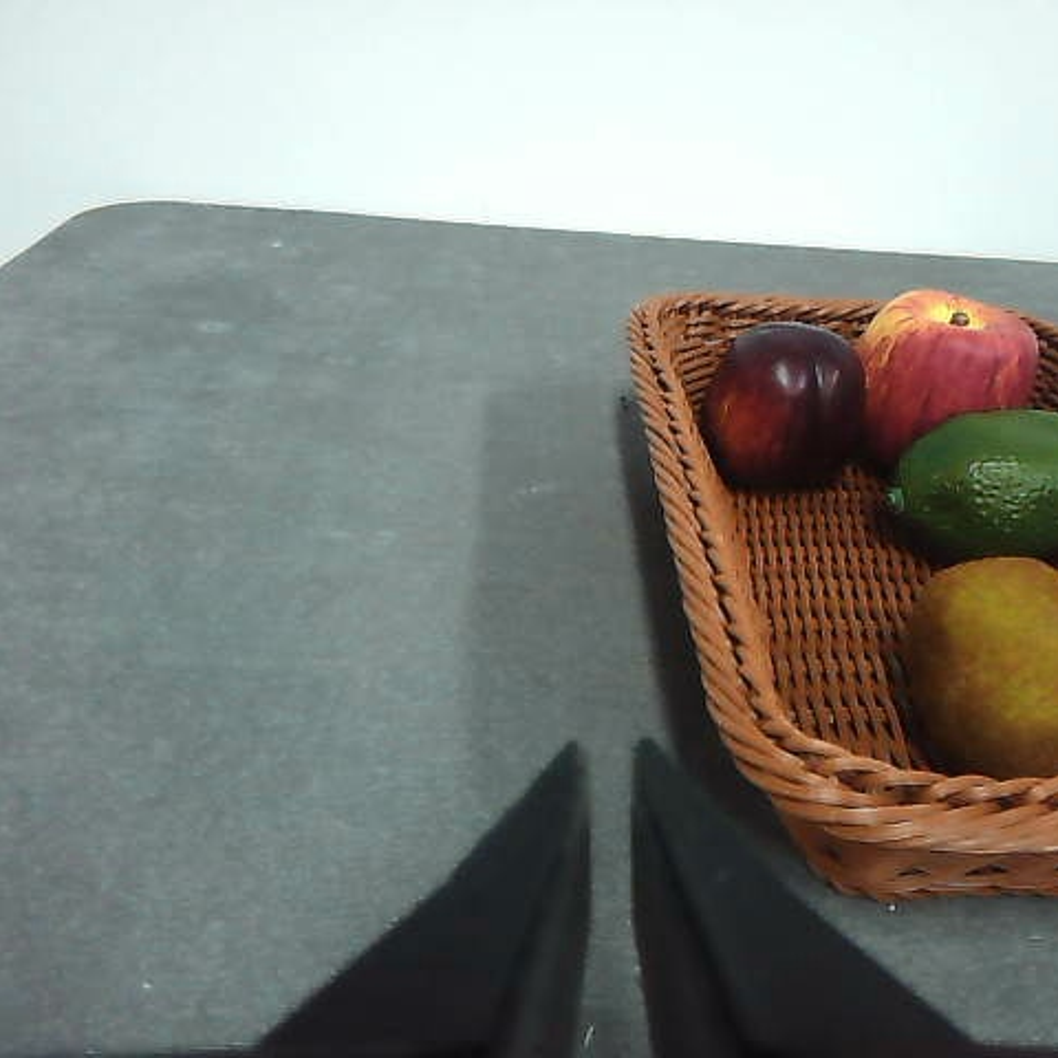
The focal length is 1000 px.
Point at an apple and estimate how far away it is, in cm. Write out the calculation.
Location: (944, 353)
Endpoints: (866, 392), (1023, 322)
Size in pixels = √((1023 - 866)² + (392 - 322)²) = 172 px
True size ≈ 6.5 cm
Distance from the camera = focal length · true size / size in pixels = 1000 · 6.5 / 172 = 37.8 cm
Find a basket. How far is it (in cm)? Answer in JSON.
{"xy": [799, 583], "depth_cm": 34.8}
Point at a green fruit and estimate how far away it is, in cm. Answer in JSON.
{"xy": [1023, 479], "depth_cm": 33.5}
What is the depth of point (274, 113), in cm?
65.1
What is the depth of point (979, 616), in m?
0.271
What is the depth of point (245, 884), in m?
0.238
